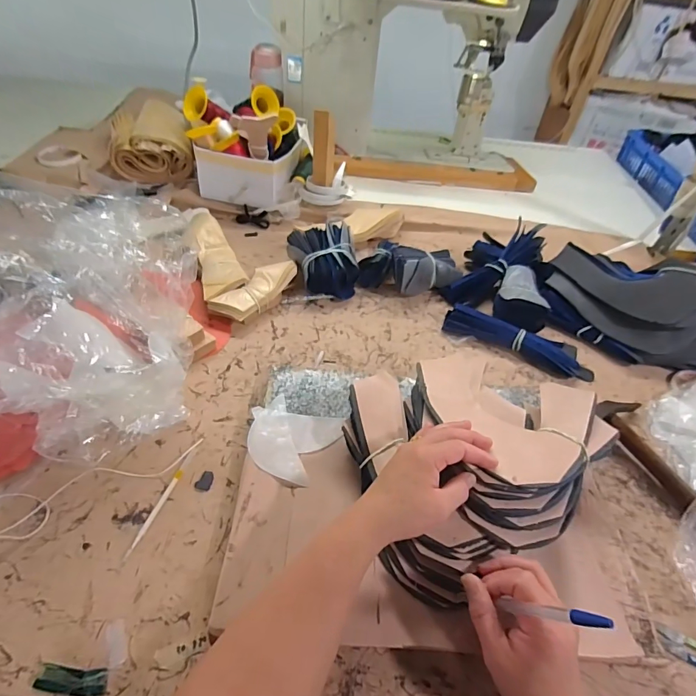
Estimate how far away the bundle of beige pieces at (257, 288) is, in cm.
65.3
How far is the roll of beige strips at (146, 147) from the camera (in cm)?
86.7
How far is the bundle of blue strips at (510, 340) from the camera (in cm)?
63.1
